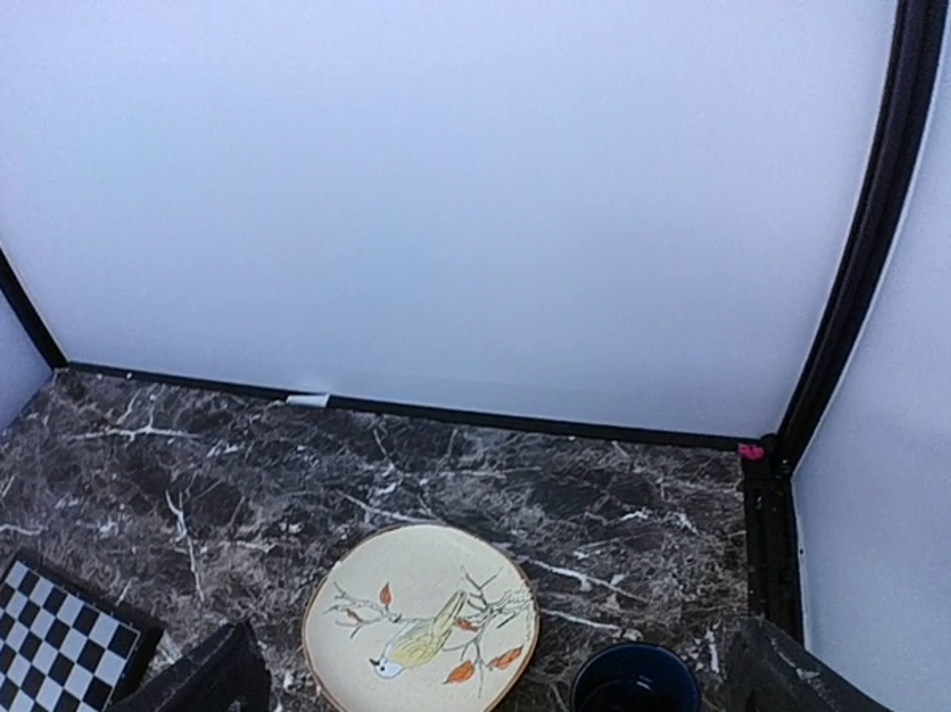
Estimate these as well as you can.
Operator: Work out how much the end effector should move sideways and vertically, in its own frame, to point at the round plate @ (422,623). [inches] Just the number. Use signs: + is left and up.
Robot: +2.5, -11.3
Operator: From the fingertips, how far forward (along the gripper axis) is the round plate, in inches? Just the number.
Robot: 9.5
